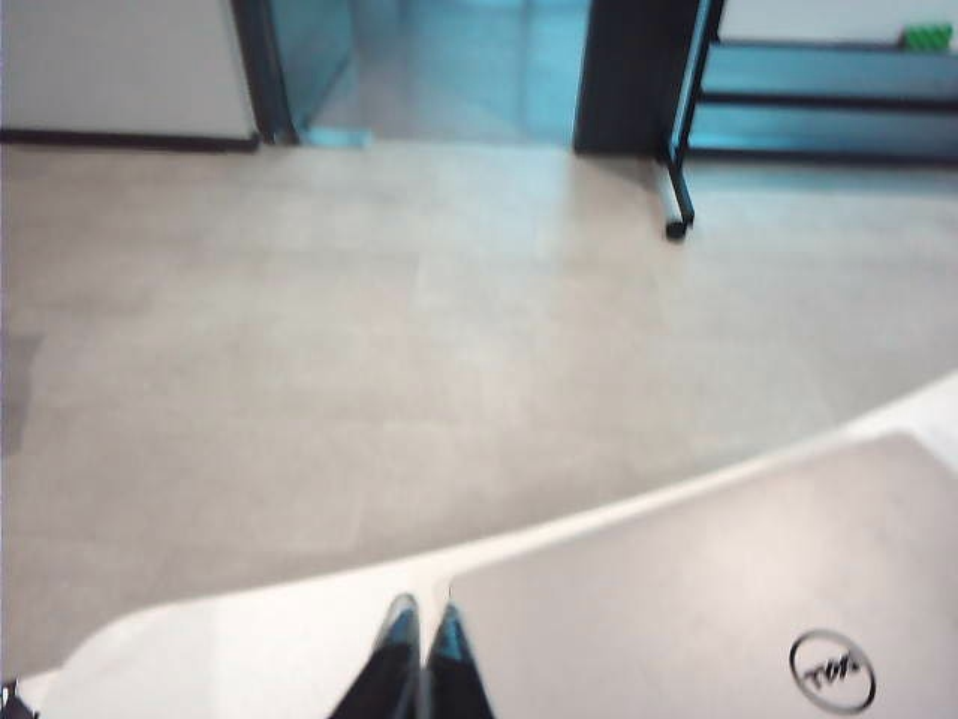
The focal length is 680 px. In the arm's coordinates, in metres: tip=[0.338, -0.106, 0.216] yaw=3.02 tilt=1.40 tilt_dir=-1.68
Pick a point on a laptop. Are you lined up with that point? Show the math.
Laptop: at (789, 592)
Where the gripper would land, going straight down: below the picture
Offset right in the picture ≈ 0.159 m
Offset up in the picture ≈ 0.159 m
Picture right, in the arm's axes = (cos(yaw), sin(yaw)) = (cos(3.02), sin(3.02)) = (-0.993, 0.121)
Picture up, in the arm's axes = (-sin(yaw), cos(yaw)) = (-0.121, -0.993)
Move = offset right · picture right + offset up · picture up = 0.159 · (-0.993, 0.121) + 0.159 · (-0.121, -0.993) = (-0.177, -0.139) m
New position = tip + move = (0.338, -0.106) + (-0.177, -0.139) = (0.161, -0.245) m
Length of the move = √((-0.177)² + (-0.139)²) = 0.225 m
Lined up (within 0.02 m)? 0.225 ≥ 0.02, so no
